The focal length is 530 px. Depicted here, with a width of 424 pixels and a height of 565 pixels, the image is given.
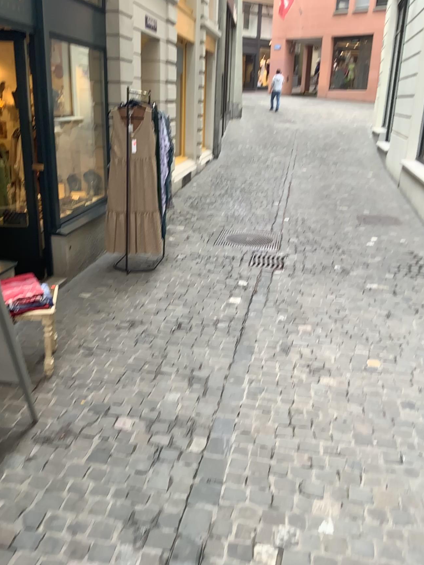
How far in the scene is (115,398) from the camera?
118 inches

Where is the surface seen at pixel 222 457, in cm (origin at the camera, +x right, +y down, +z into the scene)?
(5, 84, 251)

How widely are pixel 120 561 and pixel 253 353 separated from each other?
6.19 feet

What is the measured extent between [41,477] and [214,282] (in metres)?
2.71

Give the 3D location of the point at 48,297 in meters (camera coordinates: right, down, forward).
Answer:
(-0.98, 0.09, 3.15)

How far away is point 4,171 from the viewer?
156 inches

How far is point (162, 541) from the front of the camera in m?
2.01

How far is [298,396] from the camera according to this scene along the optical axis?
3.08m

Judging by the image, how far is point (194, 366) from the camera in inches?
134

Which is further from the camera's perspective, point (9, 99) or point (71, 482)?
point (9, 99)

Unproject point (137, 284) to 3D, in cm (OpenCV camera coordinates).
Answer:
(-67, 2, 476)

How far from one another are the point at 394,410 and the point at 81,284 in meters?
3.00

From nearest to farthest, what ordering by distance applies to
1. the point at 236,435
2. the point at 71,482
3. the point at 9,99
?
the point at 71,482 → the point at 236,435 → the point at 9,99

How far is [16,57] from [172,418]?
3311 mm

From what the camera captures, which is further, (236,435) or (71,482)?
(236,435)

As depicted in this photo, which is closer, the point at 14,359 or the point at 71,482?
the point at 71,482

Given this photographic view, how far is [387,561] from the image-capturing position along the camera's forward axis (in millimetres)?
1952

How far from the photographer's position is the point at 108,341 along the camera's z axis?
3.72m

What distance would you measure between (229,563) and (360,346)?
2163 mm

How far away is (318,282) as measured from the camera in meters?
4.83

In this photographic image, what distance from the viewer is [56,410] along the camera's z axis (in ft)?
9.32

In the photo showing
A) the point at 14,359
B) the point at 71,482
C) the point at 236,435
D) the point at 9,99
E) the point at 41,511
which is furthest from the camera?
the point at 9,99

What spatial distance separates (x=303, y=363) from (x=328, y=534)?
1520 millimetres
